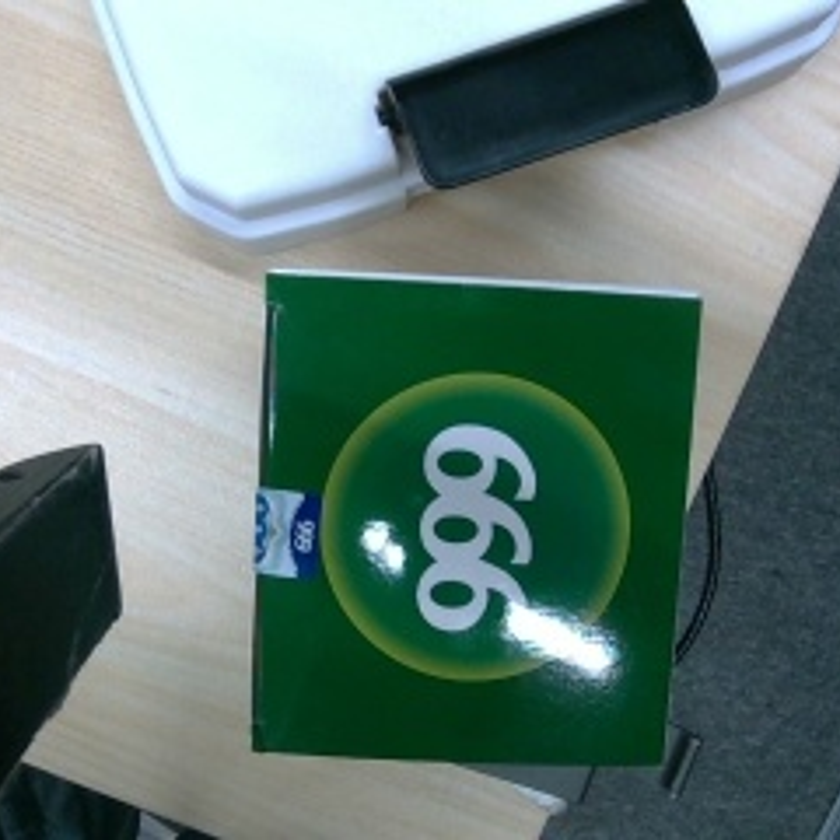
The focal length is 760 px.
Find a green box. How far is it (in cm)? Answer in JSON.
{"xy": [481, 400], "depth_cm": 13.0}
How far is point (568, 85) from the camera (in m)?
0.160
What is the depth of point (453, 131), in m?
0.161
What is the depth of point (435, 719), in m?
0.134
